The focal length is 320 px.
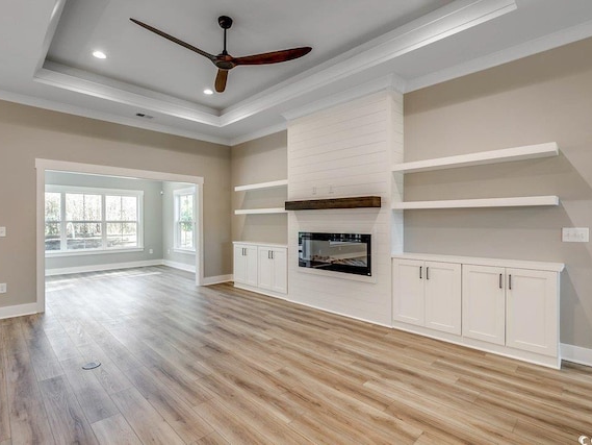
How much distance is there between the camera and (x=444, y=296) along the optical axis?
11.5 feet

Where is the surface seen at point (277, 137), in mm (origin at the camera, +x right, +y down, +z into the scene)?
(-356, -1595, 5921)

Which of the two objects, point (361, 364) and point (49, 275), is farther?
point (49, 275)

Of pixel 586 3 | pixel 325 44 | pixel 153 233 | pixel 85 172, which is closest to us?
pixel 586 3

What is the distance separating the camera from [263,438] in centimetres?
194

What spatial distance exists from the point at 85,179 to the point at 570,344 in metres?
9.77

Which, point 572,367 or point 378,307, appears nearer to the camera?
point 572,367

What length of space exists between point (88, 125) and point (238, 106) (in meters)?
2.41

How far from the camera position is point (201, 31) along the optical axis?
3435 mm

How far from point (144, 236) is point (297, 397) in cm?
819

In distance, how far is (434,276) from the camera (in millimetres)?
3585

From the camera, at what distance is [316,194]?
4.82 m

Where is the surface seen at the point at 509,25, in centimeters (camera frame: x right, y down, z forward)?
(196, -181, 298)

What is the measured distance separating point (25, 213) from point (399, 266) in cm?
518

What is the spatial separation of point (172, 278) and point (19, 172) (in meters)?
3.63

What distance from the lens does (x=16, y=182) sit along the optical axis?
14.2 feet

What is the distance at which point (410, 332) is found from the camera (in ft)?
12.4

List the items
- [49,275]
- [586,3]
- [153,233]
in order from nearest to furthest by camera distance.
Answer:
[586,3]
[49,275]
[153,233]

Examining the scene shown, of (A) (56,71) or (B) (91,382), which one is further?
(A) (56,71)

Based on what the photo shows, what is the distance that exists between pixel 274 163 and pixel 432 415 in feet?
15.5

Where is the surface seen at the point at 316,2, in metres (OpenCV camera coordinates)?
(0.19, -2.09, 3.03)

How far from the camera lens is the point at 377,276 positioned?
13.4 ft

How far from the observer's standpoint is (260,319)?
426 centimetres
